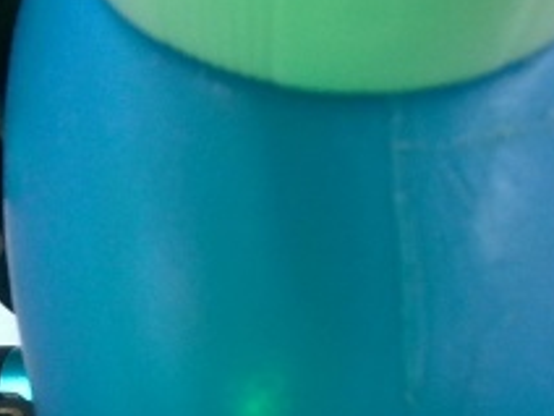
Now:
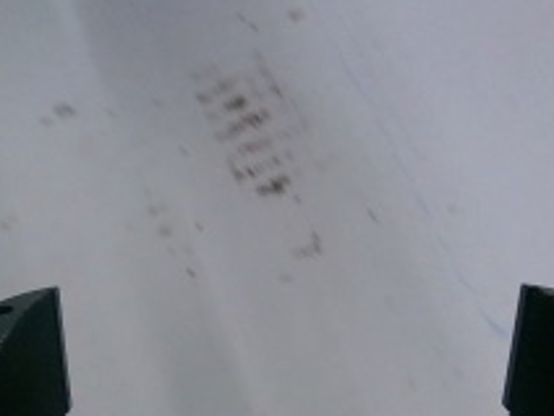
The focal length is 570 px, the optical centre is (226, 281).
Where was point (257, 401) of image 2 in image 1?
out of view
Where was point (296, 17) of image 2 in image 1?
hidden
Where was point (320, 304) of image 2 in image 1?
out of view
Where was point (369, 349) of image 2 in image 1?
out of view
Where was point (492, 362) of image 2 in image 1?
out of view
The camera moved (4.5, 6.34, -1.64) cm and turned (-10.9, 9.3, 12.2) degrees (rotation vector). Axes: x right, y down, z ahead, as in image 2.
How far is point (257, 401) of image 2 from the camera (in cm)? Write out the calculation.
Match in image 1: out of view, so can't triangulate
Estimated depth ≈ 23.9 cm
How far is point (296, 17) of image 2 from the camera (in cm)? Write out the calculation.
Match in image 1: hidden, so can't triangulate
Estimated depth ≈ 28.7 cm
